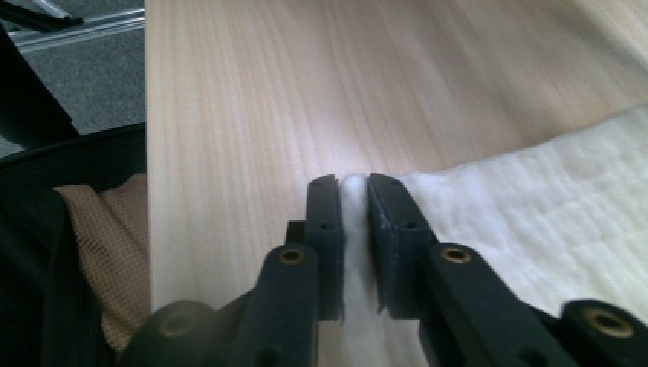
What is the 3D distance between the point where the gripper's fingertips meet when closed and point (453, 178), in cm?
3.8

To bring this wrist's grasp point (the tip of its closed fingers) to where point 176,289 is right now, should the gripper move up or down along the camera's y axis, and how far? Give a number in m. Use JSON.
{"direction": "down", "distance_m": 0.029}

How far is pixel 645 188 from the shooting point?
4.34 inches

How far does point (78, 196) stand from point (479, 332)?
250mm

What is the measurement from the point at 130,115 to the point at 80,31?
0.402 m

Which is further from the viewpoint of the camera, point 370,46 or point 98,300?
point 98,300

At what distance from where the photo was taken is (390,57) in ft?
0.479

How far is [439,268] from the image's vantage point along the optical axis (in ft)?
0.203

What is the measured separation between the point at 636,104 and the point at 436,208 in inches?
4.05

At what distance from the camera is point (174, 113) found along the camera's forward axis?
139 mm

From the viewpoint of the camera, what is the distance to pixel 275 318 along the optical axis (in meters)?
0.051

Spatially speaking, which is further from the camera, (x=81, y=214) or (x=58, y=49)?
(x=58, y=49)

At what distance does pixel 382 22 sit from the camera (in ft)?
0.507

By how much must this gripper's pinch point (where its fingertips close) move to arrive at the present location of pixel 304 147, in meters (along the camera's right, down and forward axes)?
(-0.016, -0.020, 0.017)

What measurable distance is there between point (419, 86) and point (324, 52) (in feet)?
0.146

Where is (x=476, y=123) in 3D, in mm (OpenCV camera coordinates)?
(60, -24, 130)

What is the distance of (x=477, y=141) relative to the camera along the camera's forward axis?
12.7cm

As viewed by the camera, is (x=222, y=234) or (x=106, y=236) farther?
(x=106, y=236)

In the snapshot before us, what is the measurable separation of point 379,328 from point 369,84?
3.77 inches

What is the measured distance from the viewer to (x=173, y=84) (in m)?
0.145

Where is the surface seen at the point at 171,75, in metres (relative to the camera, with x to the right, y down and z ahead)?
(-0.067, -0.048, 0.147)

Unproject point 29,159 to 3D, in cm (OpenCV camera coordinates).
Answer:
(-26.8, -2.1, 30.0)

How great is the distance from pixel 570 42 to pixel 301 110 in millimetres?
123

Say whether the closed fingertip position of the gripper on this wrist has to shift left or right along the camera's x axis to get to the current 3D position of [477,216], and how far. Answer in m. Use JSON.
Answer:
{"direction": "right", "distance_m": 0.041}

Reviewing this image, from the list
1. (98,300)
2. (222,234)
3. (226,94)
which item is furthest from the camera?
(98,300)

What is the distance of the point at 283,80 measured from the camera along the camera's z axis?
14.3 centimetres

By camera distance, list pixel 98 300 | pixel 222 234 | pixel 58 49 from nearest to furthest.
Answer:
pixel 222 234 → pixel 98 300 → pixel 58 49
